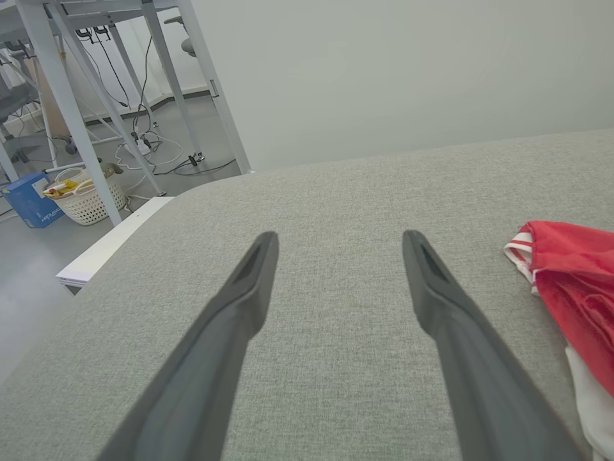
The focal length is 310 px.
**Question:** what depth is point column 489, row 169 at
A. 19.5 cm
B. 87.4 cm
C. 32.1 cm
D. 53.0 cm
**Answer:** C

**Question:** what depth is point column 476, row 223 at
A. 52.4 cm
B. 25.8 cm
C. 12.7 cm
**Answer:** B

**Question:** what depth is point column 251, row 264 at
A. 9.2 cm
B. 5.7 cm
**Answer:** A

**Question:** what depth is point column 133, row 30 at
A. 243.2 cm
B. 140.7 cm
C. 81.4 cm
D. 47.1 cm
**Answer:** A

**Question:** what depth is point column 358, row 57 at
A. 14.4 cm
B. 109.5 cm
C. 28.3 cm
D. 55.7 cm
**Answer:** D

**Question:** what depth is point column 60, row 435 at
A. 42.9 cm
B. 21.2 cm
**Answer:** B

